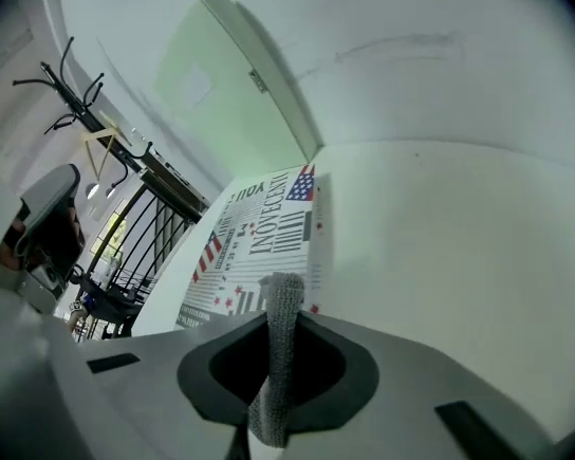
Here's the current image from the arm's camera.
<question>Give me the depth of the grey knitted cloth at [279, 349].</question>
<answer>82 mm.</answer>
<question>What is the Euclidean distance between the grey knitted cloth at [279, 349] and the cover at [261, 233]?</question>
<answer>125 mm.</answer>
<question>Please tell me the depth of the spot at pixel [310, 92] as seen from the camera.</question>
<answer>219 mm.</answer>
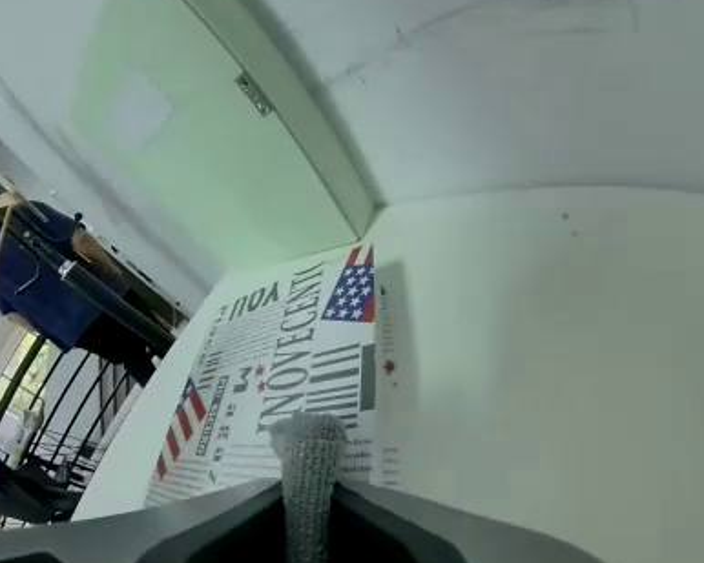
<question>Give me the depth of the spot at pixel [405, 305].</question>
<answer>198 mm.</answer>
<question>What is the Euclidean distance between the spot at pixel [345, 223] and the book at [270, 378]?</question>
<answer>172 mm.</answer>
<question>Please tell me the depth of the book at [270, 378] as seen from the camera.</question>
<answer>157 mm.</answer>
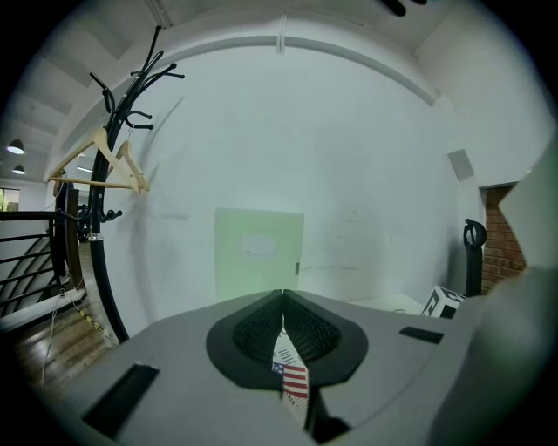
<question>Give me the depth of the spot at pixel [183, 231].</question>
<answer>418 mm.</answer>
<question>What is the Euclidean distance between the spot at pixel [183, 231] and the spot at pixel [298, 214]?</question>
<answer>411 mm.</answer>
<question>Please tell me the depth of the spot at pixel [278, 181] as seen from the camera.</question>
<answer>435 mm.</answer>
